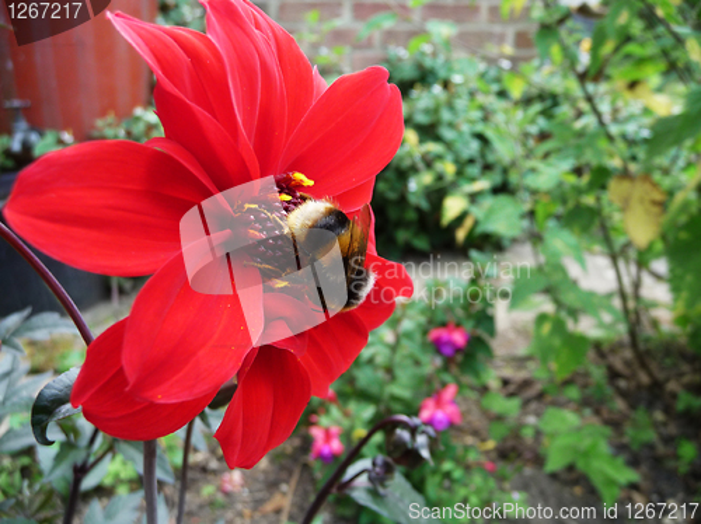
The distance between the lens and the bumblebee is 5 inches.
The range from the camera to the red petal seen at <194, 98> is 4 inches.
